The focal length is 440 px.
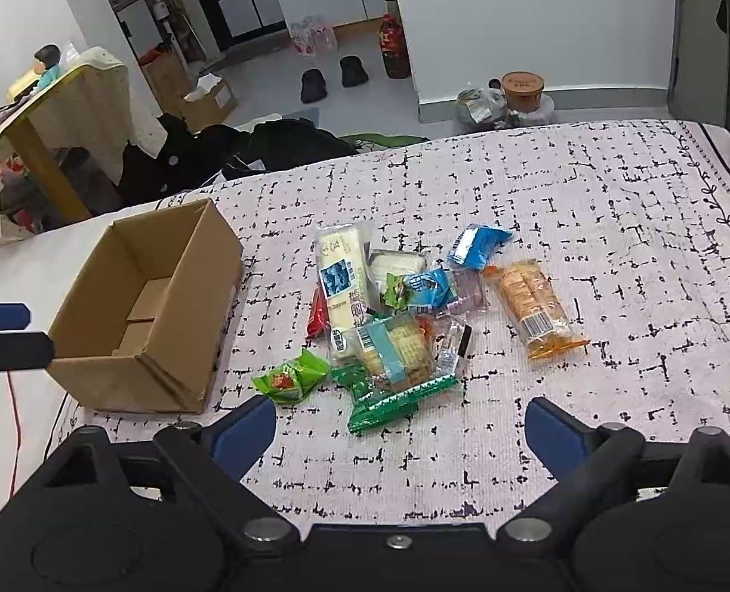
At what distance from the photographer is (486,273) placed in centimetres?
38.3

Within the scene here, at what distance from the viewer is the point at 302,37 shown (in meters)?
2.193

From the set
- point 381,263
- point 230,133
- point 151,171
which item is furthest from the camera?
point 230,133

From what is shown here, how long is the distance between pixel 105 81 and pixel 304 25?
5.036ft

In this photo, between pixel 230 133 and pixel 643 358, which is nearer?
pixel 643 358

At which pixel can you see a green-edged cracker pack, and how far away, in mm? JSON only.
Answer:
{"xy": [395, 350], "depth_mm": 320}

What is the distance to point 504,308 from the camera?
364 mm

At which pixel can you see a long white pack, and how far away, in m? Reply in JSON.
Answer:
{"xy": [339, 283], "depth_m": 0.388}

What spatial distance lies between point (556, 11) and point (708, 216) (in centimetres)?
113.5

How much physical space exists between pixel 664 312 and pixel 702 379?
0.069 meters

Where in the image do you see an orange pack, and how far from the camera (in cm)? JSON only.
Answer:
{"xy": [533, 302], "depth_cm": 33.3}

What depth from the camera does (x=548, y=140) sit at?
1.582 ft

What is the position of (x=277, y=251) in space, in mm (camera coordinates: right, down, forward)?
(-104, -52, 519)

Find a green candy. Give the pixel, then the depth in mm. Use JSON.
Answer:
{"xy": [290, 375], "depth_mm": 358}

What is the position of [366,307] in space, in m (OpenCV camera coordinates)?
(0.001, 0.009, 0.371)

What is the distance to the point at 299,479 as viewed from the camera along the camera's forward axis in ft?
1.051

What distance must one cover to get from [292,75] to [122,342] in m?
2.051

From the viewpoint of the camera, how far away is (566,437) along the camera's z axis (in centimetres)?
9.9

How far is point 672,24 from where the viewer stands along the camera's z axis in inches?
39.69

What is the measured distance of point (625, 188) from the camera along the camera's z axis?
40.9cm

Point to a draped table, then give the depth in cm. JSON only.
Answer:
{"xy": [46, 121], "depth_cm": 107.1}

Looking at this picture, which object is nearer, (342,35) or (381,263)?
(381,263)

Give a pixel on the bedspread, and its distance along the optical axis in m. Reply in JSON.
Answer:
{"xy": [625, 235], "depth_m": 0.365}
